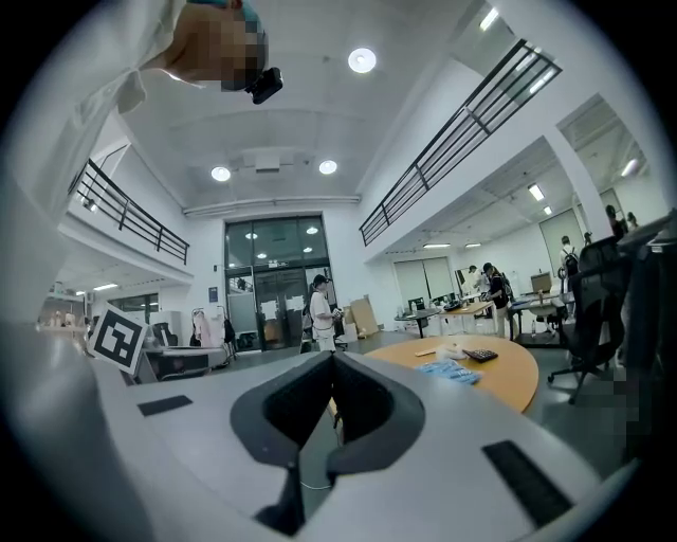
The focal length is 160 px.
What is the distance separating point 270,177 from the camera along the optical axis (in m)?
4.106

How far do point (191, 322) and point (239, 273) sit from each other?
2.013 metres

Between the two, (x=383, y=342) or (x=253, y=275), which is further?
(x=253, y=275)

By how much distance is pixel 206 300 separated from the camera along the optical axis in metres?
3.856

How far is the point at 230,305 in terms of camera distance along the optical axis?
4.269 metres

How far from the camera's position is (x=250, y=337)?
4233 millimetres

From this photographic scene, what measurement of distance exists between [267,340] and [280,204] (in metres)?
4.247

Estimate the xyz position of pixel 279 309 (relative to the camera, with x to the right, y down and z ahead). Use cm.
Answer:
(-168.1, 108.1, 452.8)

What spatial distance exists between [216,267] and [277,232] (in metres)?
2.206

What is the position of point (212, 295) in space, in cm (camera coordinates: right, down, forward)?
(-360.2, 65.6, 392.7)

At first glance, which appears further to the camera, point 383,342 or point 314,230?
point 314,230

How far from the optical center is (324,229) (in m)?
5.248

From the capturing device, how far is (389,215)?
12.822 ft

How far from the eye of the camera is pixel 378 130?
10.895ft

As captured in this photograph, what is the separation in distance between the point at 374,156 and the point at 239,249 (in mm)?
4895

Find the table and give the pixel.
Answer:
(497, 373)

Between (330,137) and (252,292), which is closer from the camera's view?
(330,137)

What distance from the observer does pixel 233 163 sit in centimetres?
341.1
